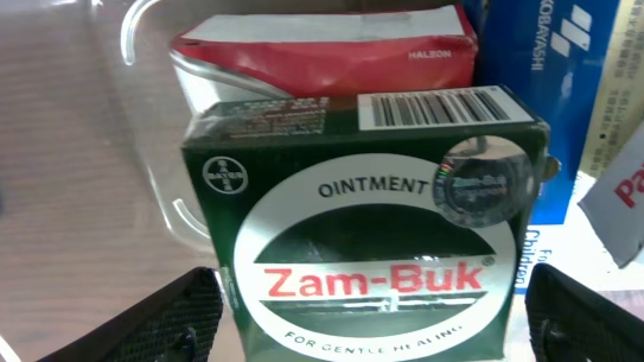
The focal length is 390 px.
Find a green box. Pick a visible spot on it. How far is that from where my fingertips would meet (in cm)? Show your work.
Where the fingertips would meet: pixel (359, 285), depth: about 9.5 cm
Green box: pixel (367, 190), depth: about 6.8 cm
Forward = object depth - fingertip depth = 6.8 - 9.5 = -2.7 cm
Right of the fingertips: about 0.2 cm
Down from the fingertips: about -2.6 cm
Straight-line distance = sqrt(forward^2 + right^2 + down^2) = sqrt((-2.7)^2 + 0.2^2 + (-2.6)^2) = 3.8 cm
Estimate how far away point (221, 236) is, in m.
0.072
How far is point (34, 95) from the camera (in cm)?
13.6
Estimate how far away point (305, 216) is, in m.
0.070
